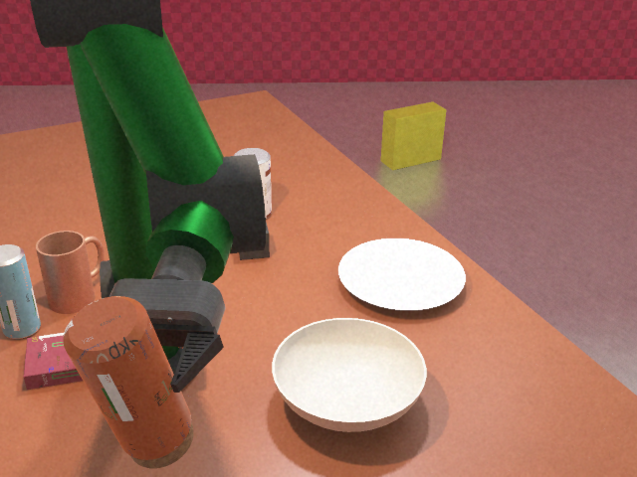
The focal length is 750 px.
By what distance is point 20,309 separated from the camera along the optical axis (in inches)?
41.52

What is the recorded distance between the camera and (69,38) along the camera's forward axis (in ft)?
2.10

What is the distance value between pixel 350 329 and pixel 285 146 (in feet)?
2.28

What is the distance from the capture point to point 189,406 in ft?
3.19

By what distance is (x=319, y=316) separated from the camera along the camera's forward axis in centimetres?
113.7

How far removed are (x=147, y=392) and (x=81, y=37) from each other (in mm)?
309

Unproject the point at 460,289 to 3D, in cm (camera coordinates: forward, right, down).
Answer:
(116.6, 22.0, 7.9)

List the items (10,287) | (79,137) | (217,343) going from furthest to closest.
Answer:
(79,137) → (10,287) → (217,343)

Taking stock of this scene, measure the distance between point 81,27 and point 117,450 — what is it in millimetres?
519

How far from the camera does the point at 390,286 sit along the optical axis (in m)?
1.20

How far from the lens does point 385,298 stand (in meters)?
1.17

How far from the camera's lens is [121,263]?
87.7cm

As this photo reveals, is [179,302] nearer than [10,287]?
Yes

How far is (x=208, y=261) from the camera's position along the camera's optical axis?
67.4 cm

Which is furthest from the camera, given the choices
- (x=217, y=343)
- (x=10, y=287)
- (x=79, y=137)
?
(x=79, y=137)

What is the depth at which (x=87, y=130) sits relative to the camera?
2.429 feet

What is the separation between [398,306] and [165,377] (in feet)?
2.03

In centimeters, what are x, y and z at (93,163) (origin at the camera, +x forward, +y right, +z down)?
(77.3, -23.2, -7.7)

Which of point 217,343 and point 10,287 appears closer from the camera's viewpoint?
point 217,343

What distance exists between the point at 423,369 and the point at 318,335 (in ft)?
0.52

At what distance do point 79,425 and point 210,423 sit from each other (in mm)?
165

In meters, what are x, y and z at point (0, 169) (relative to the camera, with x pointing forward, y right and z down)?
(1.537, -0.653, -0.142)
